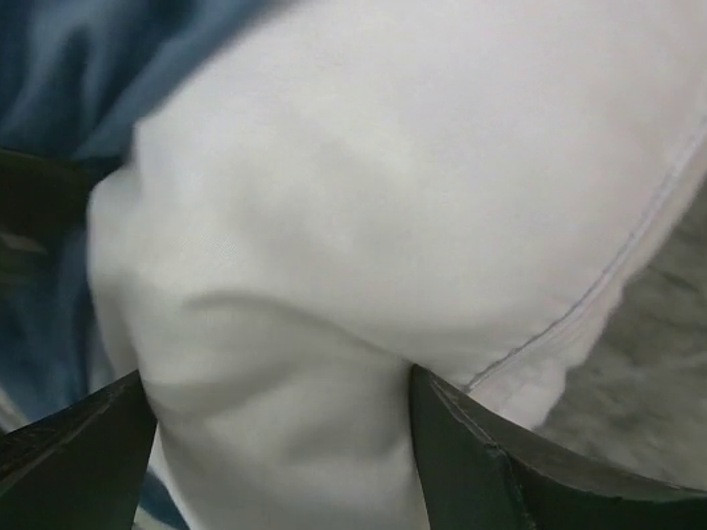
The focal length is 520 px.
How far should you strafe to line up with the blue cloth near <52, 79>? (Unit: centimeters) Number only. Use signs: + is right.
-6.3
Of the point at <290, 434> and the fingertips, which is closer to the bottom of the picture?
the point at <290, 434>
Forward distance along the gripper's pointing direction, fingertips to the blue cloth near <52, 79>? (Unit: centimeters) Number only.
5.9
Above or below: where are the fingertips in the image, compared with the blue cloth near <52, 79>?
below
